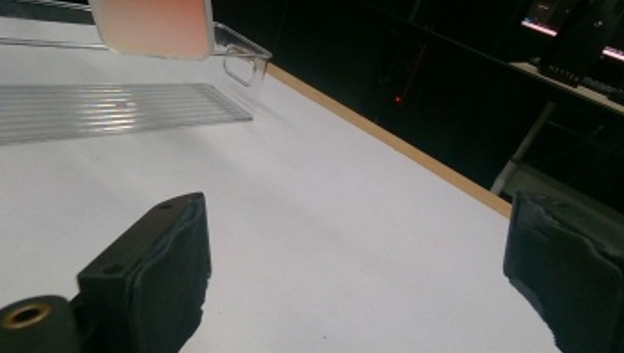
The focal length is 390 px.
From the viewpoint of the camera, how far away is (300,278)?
9.79 inches

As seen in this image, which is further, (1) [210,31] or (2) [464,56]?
(2) [464,56]

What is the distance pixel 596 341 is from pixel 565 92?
110.4 cm

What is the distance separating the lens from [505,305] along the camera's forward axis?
28.6cm

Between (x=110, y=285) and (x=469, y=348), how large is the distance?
0.782ft

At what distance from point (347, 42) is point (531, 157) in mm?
901

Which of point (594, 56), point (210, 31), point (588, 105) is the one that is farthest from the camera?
point (594, 56)

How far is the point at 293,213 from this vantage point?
12.11 inches

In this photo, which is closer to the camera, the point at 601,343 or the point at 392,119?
the point at 601,343

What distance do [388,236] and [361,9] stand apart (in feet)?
3.463

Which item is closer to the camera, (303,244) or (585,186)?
(303,244)

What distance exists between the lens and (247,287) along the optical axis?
0.230 metres

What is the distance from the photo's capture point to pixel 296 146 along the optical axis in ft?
1.346

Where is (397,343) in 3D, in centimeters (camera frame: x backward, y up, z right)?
(-22.7, -9.9, 5.1)

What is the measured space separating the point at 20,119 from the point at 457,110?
1.719m

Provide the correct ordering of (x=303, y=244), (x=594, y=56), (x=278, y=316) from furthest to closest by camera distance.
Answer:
(x=594, y=56), (x=303, y=244), (x=278, y=316)

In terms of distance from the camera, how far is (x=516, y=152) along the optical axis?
1.530 metres

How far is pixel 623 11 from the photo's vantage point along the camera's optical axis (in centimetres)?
102.1

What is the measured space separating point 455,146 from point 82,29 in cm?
165.3

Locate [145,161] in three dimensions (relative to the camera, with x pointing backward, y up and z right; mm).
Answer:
(-309, 12, -129)

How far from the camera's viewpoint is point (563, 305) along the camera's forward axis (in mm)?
74

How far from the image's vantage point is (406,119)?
6.531 ft

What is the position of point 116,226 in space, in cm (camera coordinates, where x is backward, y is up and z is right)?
(-24.1, -3.0, -11.9)
